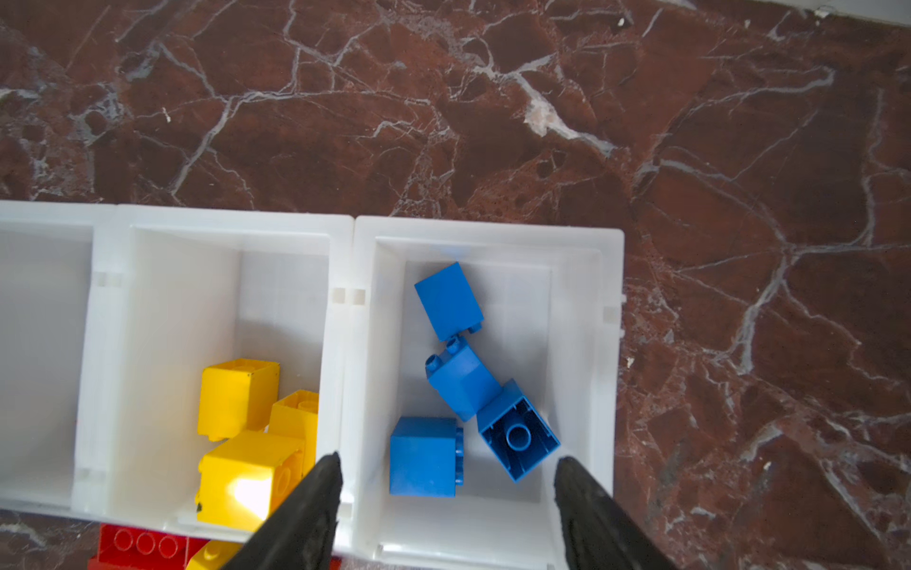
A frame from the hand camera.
In a horizontally flipped copy of this photo, which side would the small yellow lego at x=251, y=470 be on compared with the blue brick at x=460, y=376, right or left?
Right
Loading items starting from the right side of the image, is the small yellow lego at x=251, y=470 loaded before or after the blue lego at x=517, y=434?
After
Suppose a haze effect is added that grows stronger toward the top of the picture; which of the blue brick at x=460, y=376 or the small yellow lego at x=251, y=470 looks hazier?
The blue brick
